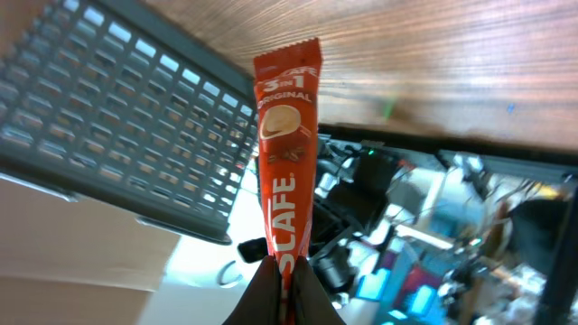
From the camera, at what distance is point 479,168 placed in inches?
14.39

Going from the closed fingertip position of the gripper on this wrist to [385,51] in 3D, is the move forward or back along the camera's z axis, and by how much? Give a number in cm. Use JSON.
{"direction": "forward", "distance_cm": 18.1}

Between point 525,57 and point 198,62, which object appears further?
point 198,62

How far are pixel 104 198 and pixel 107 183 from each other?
0.020 metres

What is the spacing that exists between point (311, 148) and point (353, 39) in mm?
218

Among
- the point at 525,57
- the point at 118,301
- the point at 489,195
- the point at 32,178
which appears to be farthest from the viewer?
the point at 118,301

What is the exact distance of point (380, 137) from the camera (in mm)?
465

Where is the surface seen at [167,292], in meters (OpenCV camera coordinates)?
(-0.885, 0.974, 2.170)

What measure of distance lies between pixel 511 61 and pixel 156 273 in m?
1.022

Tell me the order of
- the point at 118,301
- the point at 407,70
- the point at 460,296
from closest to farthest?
1. the point at 407,70
2. the point at 118,301
3. the point at 460,296

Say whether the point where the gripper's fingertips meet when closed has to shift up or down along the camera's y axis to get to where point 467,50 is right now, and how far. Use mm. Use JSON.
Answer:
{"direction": "up", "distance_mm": 122}

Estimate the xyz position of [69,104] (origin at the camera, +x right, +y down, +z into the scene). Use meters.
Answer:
(-0.277, -0.073, 0.369)

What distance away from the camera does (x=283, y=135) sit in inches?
3.95

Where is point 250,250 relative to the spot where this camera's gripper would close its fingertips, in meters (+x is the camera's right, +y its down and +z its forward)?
(-0.043, 0.072, 0.256)

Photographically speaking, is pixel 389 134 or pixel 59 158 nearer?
pixel 59 158

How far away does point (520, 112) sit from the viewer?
27.0 cm

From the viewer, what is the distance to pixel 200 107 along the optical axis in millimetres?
465

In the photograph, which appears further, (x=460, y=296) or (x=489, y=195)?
(x=460, y=296)

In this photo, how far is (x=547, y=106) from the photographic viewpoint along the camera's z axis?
24.7 centimetres

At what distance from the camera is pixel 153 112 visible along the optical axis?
16.76 inches

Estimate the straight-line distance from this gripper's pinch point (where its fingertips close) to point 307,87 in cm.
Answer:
6.2

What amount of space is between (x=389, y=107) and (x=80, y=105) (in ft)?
1.312

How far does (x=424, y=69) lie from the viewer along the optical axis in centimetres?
27.5

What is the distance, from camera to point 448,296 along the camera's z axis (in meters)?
1.235

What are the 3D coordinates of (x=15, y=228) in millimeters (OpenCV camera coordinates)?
(-644, 161, 691)

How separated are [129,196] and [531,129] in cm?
48.7

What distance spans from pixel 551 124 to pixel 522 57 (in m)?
0.101
